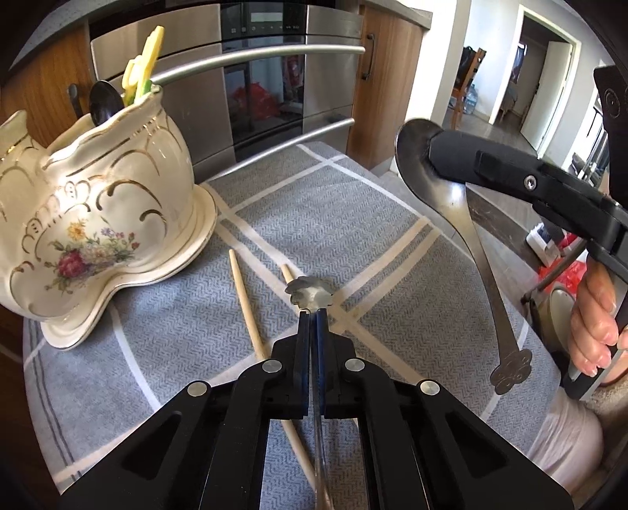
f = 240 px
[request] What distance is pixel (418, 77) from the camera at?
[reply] 70.6cm
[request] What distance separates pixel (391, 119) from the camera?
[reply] 80.6cm
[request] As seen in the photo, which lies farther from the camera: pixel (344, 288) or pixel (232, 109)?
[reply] pixel (232, 109)
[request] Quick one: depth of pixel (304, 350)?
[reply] 8.7cm
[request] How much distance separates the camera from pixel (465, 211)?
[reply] 8.4cm
